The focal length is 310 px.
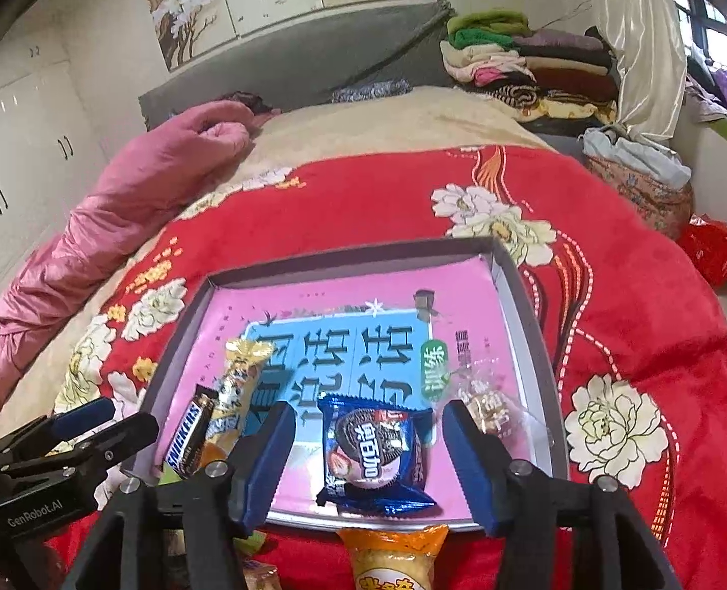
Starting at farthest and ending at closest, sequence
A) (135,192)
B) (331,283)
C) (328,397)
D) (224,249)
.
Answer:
(135,192)
(224,249)
(331,283)
(328,397)

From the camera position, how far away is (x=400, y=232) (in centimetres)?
35.4

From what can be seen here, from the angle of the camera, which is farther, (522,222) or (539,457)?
(522,222)

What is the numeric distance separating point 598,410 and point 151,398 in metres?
0.358

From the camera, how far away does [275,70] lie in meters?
1.526

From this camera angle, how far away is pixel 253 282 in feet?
1.050

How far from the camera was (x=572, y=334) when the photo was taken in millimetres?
195

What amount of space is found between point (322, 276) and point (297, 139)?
77.3 cm

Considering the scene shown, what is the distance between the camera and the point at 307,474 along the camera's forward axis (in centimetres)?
17.3

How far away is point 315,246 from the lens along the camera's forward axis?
0.370 m

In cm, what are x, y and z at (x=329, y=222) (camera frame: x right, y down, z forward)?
(-4.4, -9.5, 40.3)

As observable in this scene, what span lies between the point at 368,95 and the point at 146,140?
1.202 metres

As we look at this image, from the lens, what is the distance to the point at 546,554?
0.036 m

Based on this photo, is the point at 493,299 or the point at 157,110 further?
the point at 157,110

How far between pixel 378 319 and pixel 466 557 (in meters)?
0.188

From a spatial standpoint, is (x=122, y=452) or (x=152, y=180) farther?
(x=152, y=180)

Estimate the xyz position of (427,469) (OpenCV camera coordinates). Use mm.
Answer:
(38, 102, 161)

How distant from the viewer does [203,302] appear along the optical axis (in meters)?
0.306

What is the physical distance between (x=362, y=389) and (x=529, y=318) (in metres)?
0.128

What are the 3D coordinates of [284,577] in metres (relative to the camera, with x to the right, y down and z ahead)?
(-0.049, 0.164, 0.124)

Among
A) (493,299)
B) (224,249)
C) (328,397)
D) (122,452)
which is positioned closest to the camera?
(122,452)

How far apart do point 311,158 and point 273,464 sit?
2.353 ft

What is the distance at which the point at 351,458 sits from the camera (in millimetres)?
152
